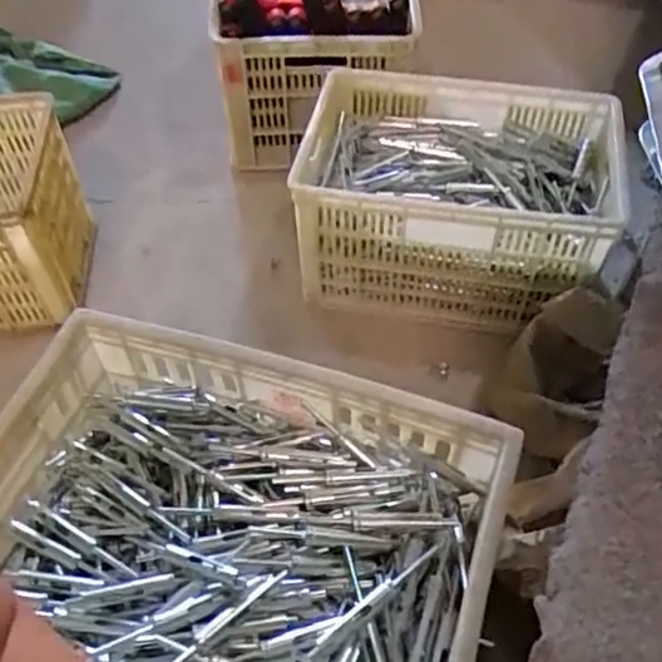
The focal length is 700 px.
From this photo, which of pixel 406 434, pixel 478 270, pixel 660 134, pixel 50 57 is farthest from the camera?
pixel 50 57

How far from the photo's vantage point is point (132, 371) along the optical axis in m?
0.822

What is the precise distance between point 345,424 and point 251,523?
0.154 metres

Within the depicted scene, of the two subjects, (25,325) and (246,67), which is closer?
(25,325)

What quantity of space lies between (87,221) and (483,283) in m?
0.688

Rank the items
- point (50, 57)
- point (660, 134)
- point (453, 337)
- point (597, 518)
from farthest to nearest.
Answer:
point (50, 57)
point (453, 337)
point (660, 134)
point (597, 518)

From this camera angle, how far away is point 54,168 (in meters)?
1.134

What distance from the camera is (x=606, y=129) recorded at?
1071 mm

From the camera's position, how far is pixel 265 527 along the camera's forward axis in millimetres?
701

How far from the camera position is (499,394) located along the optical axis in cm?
105.1

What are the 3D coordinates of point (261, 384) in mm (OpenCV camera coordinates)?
(-76, 58, 765)

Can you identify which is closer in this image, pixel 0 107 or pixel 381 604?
pixel 381 604

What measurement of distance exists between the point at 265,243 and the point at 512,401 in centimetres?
62.5

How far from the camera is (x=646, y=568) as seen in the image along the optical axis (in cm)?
33.3

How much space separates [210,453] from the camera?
29.57 inches

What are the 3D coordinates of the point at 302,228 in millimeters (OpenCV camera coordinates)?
(-41, -147, 1010)

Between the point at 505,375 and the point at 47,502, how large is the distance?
0.684m

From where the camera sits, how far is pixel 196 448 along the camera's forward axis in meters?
0.756

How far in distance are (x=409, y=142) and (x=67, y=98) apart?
2.556 ft

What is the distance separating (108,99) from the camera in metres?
1.447

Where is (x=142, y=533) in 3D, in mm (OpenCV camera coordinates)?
(-191, 205, 710)

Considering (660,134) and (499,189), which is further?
(499,189)

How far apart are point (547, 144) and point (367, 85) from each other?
29.8cm
